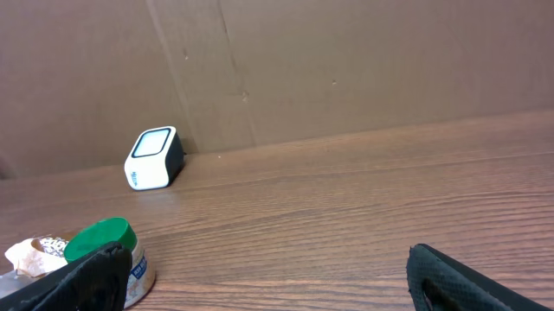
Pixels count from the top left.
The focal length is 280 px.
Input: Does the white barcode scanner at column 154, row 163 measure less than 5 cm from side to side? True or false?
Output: False
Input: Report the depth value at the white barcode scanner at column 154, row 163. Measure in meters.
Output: 0.543
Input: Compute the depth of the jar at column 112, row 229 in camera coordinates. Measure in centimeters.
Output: 31.1
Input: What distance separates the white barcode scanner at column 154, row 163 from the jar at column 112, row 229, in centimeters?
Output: 24.6
